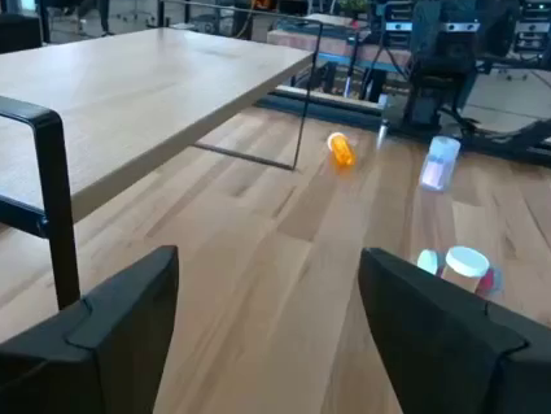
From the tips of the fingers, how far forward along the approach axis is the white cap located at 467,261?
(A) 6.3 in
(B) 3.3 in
A
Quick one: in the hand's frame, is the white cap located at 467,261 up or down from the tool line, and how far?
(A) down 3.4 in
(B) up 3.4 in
A
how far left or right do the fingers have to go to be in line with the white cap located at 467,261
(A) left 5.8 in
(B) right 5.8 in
B
